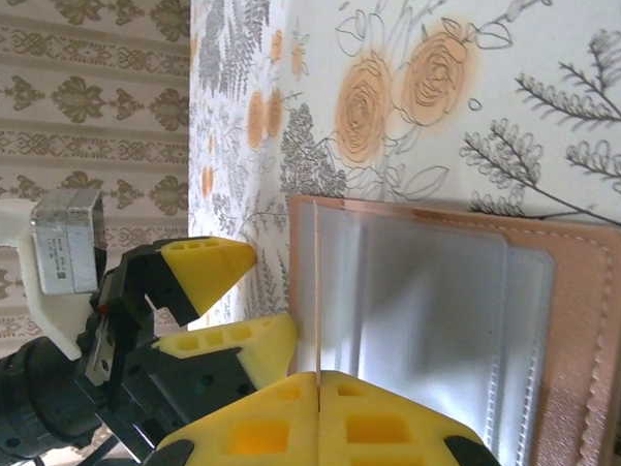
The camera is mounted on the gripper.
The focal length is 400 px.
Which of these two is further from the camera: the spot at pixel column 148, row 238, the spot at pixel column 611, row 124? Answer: The spot at pixel column 148, row 238.
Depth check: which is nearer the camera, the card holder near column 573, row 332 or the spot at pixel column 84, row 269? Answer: The card holder near column 573, row 332.
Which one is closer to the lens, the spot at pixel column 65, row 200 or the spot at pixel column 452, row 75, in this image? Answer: The spot at pixel column 452, row 75.
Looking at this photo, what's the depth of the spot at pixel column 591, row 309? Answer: 7.3 centimeters.
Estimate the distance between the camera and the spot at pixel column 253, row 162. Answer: 29.3 centimeters.
